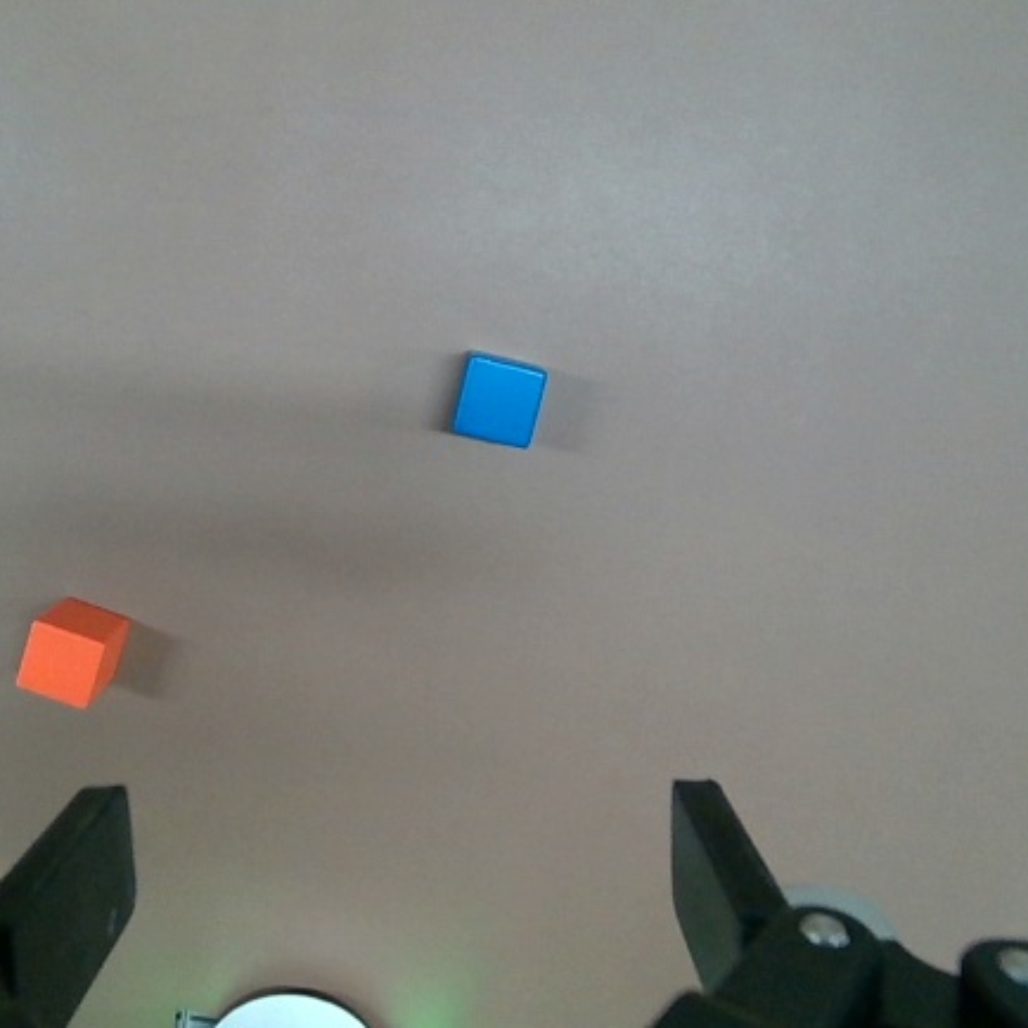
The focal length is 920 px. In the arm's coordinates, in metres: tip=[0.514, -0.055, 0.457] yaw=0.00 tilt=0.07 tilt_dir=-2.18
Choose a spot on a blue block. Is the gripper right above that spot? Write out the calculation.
Blue block: at (500, 399)
Where the gripper would land: (466, 441)
Offset right in the image ≈ 0.022 m
Offset up in the image ≈ 0.027 m
Image right, in the arm's axes = (cos(yaw), sin(yaw)) = (cos(0.00), sin(0.00)) = (1.000, 0.000)
Image up, in the arm's axes = (-sin(yaw), cos(yaw)) = (0.000, 1.000)
Move = offset right · image right + offset up · image up = 0.022 · (1.000, 0.000) + 0.027 · (0.000, 1.000) = (0.022, 0.027) m
Target = tip + move = (0.514, -0.055) + (0.022, 0.027) = (0.536, -0.028) m
Length of the move = √(0.022² + 0.027²) = 0.035 m
Lined up (within 0.02 m)? 0.035 ≥ 0.02, so no
